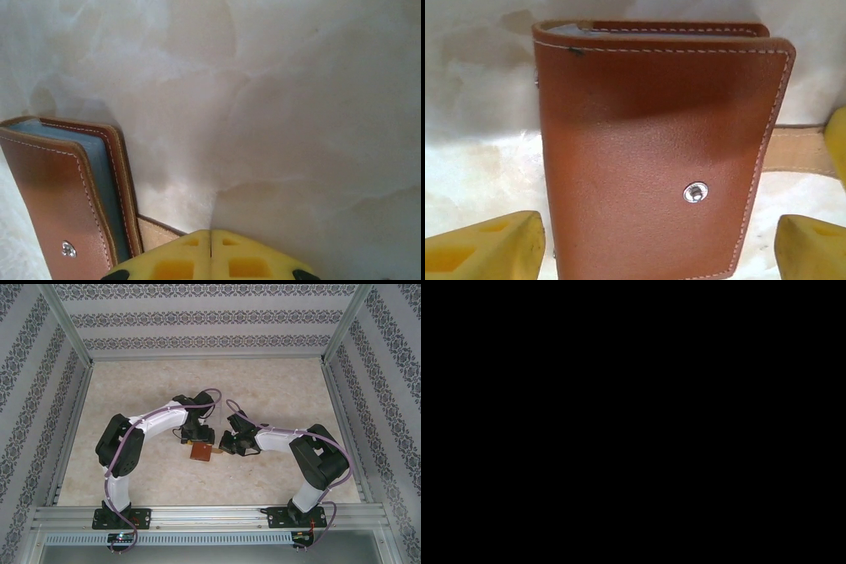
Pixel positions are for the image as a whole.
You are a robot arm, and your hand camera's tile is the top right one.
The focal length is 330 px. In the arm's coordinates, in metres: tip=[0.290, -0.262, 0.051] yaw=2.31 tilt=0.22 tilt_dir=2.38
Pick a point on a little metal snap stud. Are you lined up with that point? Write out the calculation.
Little metal snap stud: pixel (695, 192)
Spot straight below the gripper: (649, 192)
Error right in the image ~ 0.015 m
Error up in the image ~ -0.003 m
Image right, in the arm's axes = (cos(yaw), sin(yaw)) = (cos(2.31), sin(2.31)) = (-0.674, 0.739)
Image up, in the arm's axes = (-sin(yaw), cos(yaw)) = (-0.739, -0.674)
Move = error right * image right + error up * image up = 0.015 * (-0.674, 0.739) + (-0.003) * (-0.739, -0.674) = (-0.008, 0.013) m
New position = tip + move = (0.290, -0.262) + (-0.008, 0.013) = (0.282, -0.249) m
Length of the move = sqrt((-0.008)**2 + 0.013**2) = 0.015 m
Lined up (within 0.02 m)? 0.015 < 0.02, so yes
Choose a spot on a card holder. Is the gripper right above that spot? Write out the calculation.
Card holder: pixel (646, 157)
Spot straight below the gripper: (649, 192)
Error right in the image ~ -0.001 m
Error up in the image ~ 0.014 m
Image right, in the arm's axes = (cos(yaw), sin(yaw)) = (cos(2.31), sin(2.31)) = (-0.674, 0.739)
Image up, in the arm's axes = (-sin(yaw), cos(yaw)) = (-0.739, -0.674)
Move = error right * image right + error up * image up = -0.001 * (-0.674, 0.739) + 0.014 * (-0.739, -0.674) = (-0.010, -0.010) m
New position = tip + move = (0.290, -0.262) + (-0.010, -0.010) = (0.280, -0.272) m
Length of the move = sqrt((-0.010)**2 + (-0.010)**2) = 0.014 m
Lined up (within 0.02 m)? 0.014 < 0.02, so yes
